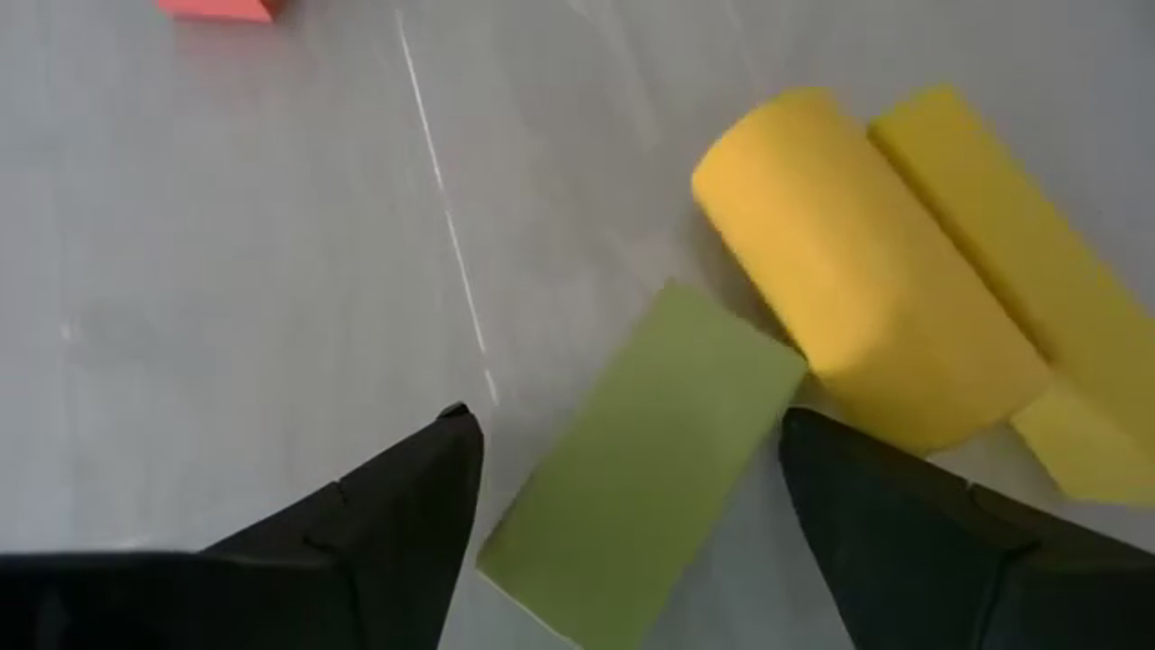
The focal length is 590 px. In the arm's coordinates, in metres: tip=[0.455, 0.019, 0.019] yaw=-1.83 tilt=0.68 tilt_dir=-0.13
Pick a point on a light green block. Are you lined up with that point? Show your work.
Light green block: at (643, 473)
Going straight down, the gripper lands at: (636, 432)
Gap right in the image: about 0.001 m
Gap up in the image: about -0.009 m
Image right, in the arm's axes = (cos(yaw), sin(yaw)) = (cos(-1.83), sin(-1.83)) = (-0.256, -0.967)
Image up, in the arm's axes = (-sin(yaw), cos(yaw)) = (0.967, -0.256)
Move = gap right * image right + gap up * image up = 0.001 * (-0.256, -0.967) + (-0.009) * (0.967, -0.256) = (-0.009, 0.001) m
Target = tip + move = (0.455, 0.019) + (-0.009, 0.001) = (0.446, 0.020) m
Length of the move = sqrt((-0.009)^2 + 0.001^2) = 0.009 m
Lined up (within 0.02 m)? 0.009 < 0.02, so yes
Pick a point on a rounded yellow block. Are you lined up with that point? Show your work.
Rounded yellow block: at (863, 343)
Going straight down, the gripper lands at: (636, 432)
Gap right in the image: about 0.036 m
Gap up in the image: about 0.009 m
Image right, in the arm's axes = (cos(yaw), sin(yaw)) = (cos(-1.83), sin(-1.83)) = (-0.256, -0.967)
Image up, in the arm's axes = (-sin(yaw), cos(yaw)) = (0.967, -0.256)
Move = gap right * image right + gap up * image up = 0.036 * (-0.256, -0.967) + 0.009 * (0.967, -0.256) = (-0.001, -0.037) m
Target = tip + move = (0.455, 0.019) + (-0.001, -0.037) = (0.454, -0.018) m
Length of the move = sqrt((-0.001)^2 + (-0.037)^2) = 0.037 m
Lined up (within 0.02 m)? 0.037 >= 0.02, so no
